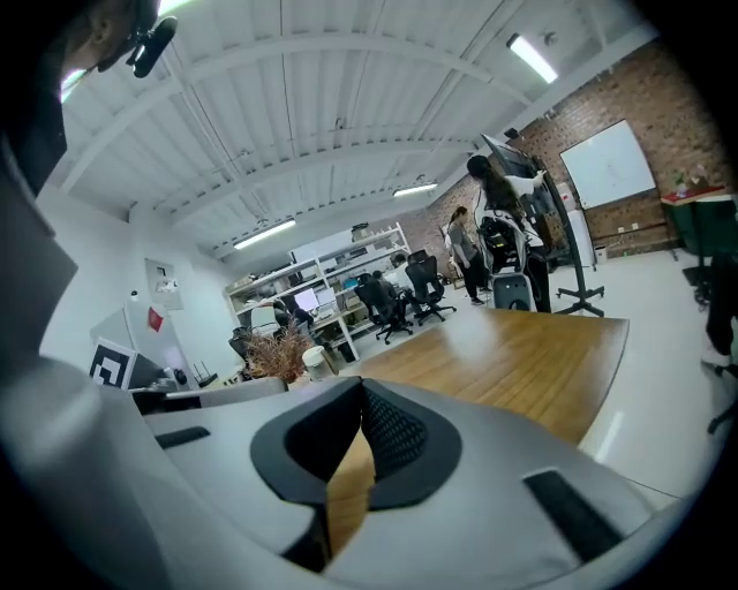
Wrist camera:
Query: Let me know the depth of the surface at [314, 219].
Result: 3.208 meters
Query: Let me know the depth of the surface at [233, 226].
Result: 2.394 meters
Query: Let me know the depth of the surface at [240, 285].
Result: 2.782 meters
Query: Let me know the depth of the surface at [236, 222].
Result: 2.366 meters
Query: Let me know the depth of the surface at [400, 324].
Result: 2.701 meters
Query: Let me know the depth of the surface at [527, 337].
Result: 0.344 meters
